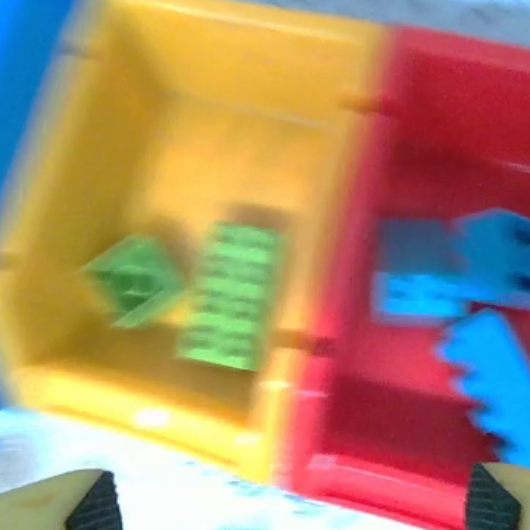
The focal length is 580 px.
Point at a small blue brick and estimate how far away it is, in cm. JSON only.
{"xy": [521, 261], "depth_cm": 22.2}
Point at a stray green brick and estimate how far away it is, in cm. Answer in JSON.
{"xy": [139, 281], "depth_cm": 26.1}
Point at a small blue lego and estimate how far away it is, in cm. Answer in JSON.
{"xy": [417, 278], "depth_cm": 22.9}
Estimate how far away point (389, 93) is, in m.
0.207
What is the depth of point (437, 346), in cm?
26.1
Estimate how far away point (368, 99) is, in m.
0.208
